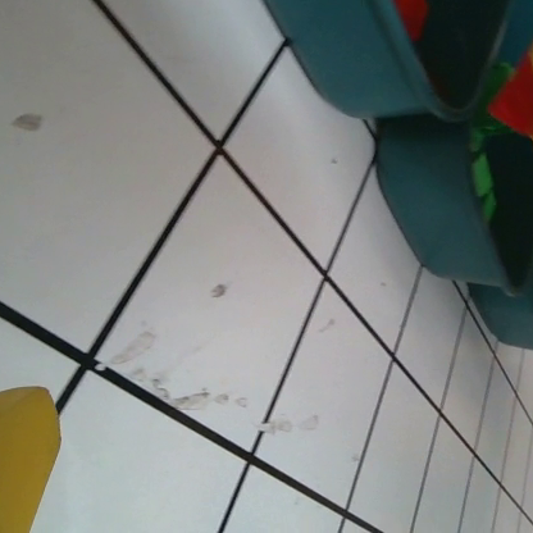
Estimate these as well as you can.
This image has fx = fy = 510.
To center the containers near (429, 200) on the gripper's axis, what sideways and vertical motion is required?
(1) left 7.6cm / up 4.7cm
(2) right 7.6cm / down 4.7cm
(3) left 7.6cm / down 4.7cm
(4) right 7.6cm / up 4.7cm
(2) right 7.6cm / down 4.7cm
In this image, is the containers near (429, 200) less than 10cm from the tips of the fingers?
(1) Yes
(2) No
(2) No
